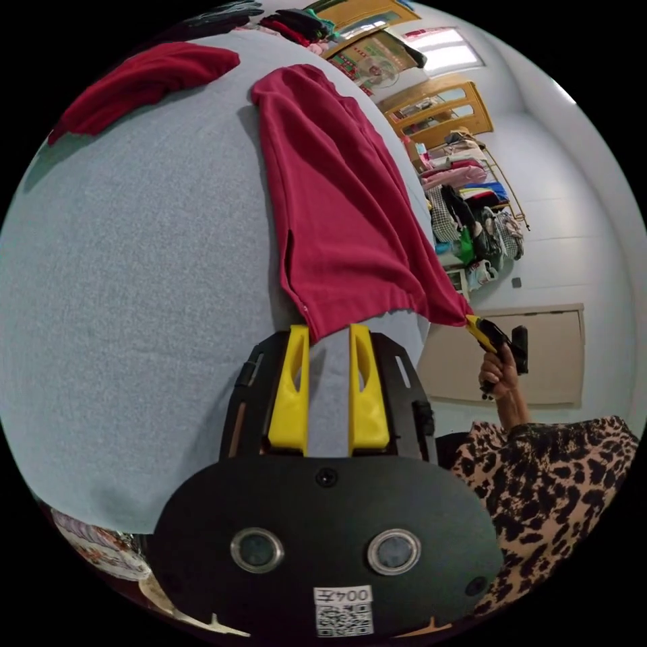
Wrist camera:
Farther one, the spot at pixel (385, 424) or the spot at pixel (484, 296)? Answer in a sentence. Answer: Of the spot at pixel (385, 424) and the spot at pixel (484, 296), the one sitting further away is the spot at pixel (484, 296).
Farther one, the spot at pixel (377, 416) or the spot at pixel (429, 184)? Answer in a sentence. Answer: Of the spot at pixel (377, 416) and the spot at pixel (429, 184), the one sitting further away is the spot at pixel (429, 184).
Farther one, the spot at pixel (423, 373) or the spot at pixel (322, 479)? Answer in a sentence. Answer: Of the spot at pixel (423, 373) and the spot at pixel (322, 479), the one sitting further away is the spot at pixel (423, 373).
